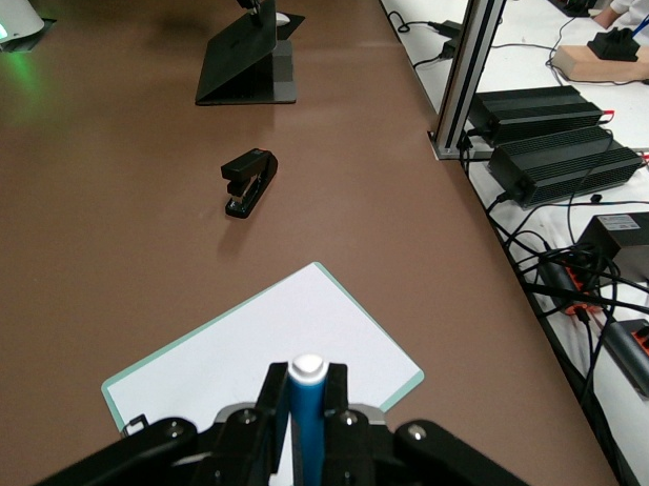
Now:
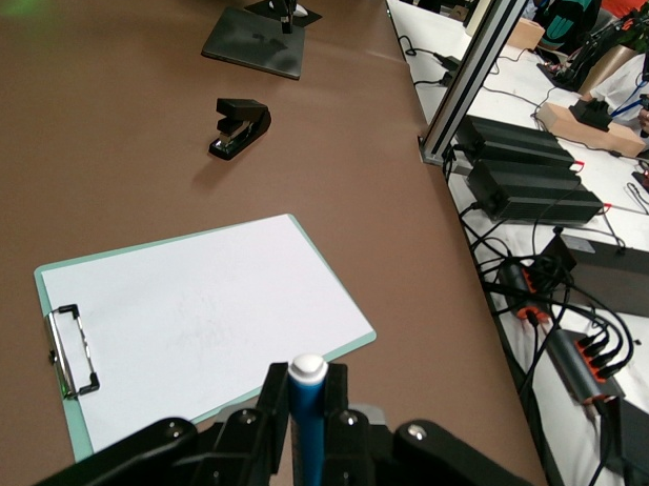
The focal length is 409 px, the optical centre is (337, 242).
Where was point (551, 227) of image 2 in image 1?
[589, 197]
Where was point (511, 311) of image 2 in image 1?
[559, 311]
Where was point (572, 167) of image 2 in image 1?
[601, 119]
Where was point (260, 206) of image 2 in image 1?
[286, 261]
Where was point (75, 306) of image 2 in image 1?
[143, 416]
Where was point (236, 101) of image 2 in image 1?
[238, 161]
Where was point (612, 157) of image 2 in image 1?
[647, 86]
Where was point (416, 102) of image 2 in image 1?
[419, 90]
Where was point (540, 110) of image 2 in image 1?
[555, 55]
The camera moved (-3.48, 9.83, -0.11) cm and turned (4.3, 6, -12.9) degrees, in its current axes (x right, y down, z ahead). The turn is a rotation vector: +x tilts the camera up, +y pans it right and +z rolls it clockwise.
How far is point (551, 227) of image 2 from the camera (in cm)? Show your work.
In image 1: (589, 197)
Lens distortion: small
Without the rotation = (589, 197) rotated by (-4.3, -6, 12.9) degrees = (534, 279)
Shift in y = 279 - 227 = 52 px
Pixels from centre = 279 - 242 = 37 px
Depth = (focal length * move down - pixels from centre * move ahead) / shift = (409 * 9.83 - 37 * (-0.11)) / 52 = (4020.47 - (-4.07)) / 52 = 4024.54 / 52 = 77.4 cm
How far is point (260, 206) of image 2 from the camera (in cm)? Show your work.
In image 1: (286, 261)
Lens distortion: small
Without the rotation = (286, 261) rotated by (-4.3, -6, 12.9) degrees = (235, 275)
Shift in y = 275 - 206 = 69 px
Pixels from centre = 275 - 242 = 33 px
Depth = (focal length * move down - pixels from centre * move ahead) / shift = (409 * 9.83 - 33 * (-0.11)) / 69 = (4020.47 - (-3.63)) / 69 = 4024.1 / 69 = 58.3 cm
